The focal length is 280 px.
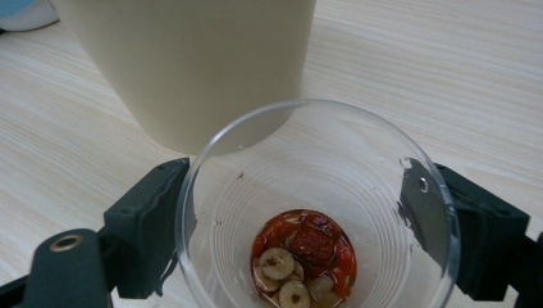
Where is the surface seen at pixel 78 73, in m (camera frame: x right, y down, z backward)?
(-0.171, -0.071, -0.246)

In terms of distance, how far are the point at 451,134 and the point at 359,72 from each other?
0.274 ft

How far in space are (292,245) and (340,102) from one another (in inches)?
5.29

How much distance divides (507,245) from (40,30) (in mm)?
396

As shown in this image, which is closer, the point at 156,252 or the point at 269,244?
the point at 156,252

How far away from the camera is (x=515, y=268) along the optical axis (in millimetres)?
63

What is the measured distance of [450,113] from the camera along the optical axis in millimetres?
202

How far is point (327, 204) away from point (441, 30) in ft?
0.691

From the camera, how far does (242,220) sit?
151 mm

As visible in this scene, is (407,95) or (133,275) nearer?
(133,275)

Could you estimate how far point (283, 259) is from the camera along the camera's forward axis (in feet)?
0.335

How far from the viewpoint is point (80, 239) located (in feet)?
0.200

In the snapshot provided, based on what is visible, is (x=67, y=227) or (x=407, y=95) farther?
(x=407, y=95)

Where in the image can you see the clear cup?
(316,212)

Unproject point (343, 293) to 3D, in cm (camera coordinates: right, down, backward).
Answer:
(2.5, 4.8, -9.6)

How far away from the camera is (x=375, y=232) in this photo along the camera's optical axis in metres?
0.135

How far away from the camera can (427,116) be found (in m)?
0.202

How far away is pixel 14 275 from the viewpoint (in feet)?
0.510
